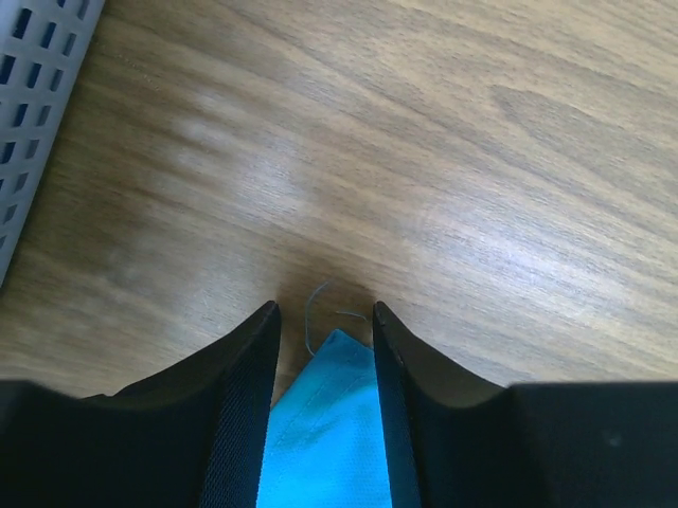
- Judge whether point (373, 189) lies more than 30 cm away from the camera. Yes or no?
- No
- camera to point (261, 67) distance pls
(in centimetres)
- 13.5 cm
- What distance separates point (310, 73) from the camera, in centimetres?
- 13.5 cm
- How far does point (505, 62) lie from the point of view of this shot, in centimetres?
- 13.5 cm
